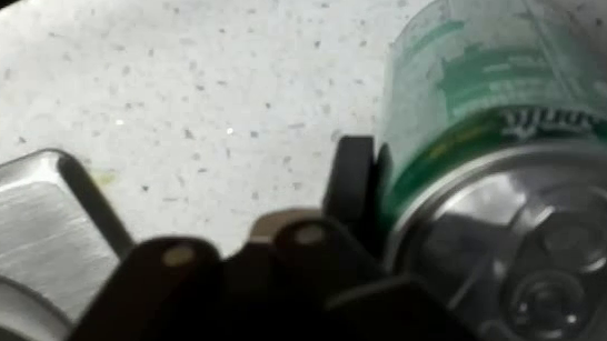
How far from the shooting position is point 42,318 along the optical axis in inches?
11.04

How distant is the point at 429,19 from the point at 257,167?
3.01 inches

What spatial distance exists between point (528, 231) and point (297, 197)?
12.9cm

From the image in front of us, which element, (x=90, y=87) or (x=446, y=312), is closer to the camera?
(x=446, y=312)

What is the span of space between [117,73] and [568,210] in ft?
0.51

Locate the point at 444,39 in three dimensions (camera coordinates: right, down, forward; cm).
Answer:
(3.0, -2.8, 17.1)

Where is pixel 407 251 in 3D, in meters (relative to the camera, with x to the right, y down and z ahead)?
(0.017, 0.013, 0.130)

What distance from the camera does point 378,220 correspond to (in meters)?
0.13

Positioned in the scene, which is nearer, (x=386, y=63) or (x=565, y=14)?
(x=565, y=14)

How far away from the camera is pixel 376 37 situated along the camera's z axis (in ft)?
0.73

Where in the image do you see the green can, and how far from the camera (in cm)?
(550, 186), 12.1 cm

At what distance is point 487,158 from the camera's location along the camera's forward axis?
0.12 m

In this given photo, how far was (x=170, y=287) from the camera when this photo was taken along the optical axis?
0.11 m

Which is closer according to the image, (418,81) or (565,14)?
(418,81)

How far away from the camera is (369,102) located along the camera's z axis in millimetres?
231

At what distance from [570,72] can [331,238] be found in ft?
0.18

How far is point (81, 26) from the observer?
23.4 centimetres

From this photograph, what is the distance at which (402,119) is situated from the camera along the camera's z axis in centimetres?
15.1
